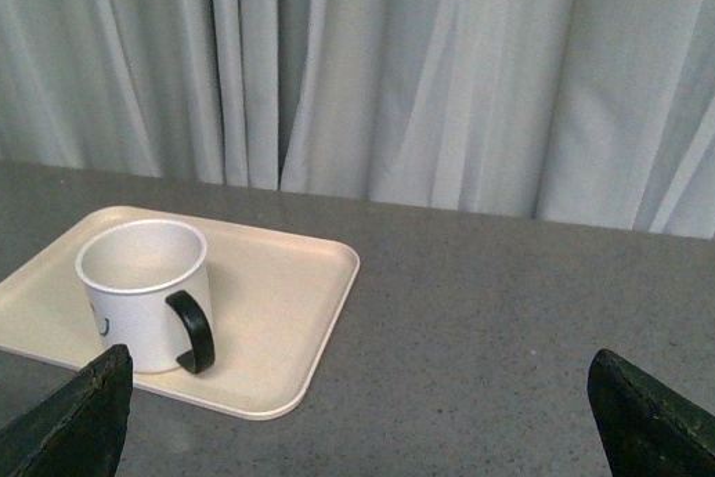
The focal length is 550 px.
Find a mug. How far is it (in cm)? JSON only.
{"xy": [141, 268], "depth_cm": 45.8}
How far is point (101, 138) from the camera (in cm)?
72.2
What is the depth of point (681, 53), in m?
0.46
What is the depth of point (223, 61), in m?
0.59
